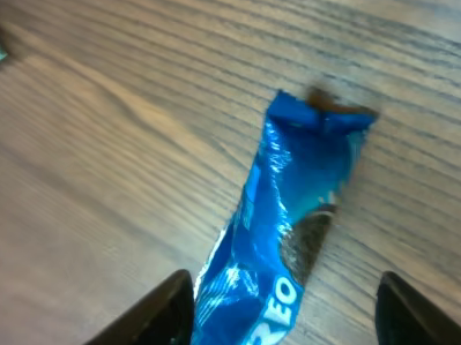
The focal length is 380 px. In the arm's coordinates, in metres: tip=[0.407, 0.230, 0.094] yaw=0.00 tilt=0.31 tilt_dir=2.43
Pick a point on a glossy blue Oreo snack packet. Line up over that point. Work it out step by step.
Glossy blue Oreo snack packet: at (248, 290)
Where the gripper would land: (317, 212)
Gap right in the image ≈ -0.025 m
Gap up in the image ≈ -0.031 m
Image right, in the arm's axes = (cos(yaw), sin(yaw)) = (cos(0.00), sin(0.00)) = (1.000, 0.000)
Image up, in the arm's axes = (-sin(yaw), cos(yaw)) = (0.000, 1.000)
Move = gap right × image right + gap up × image up = -0.025 × (1.000, 0.000) + (-0.031) × (0.000, 1.000) = (-0.025, -0.031) m
New position = tip + move = (0.407, 0.230) + (-0.025, -0.031) = (0.382, 0.199) m
Distance to move = √((-0.025)² + (-0.031)²) = 0.040 m
Lined up to begin with (within 0.02 m)? 0.040 ≥ 0.02, so no
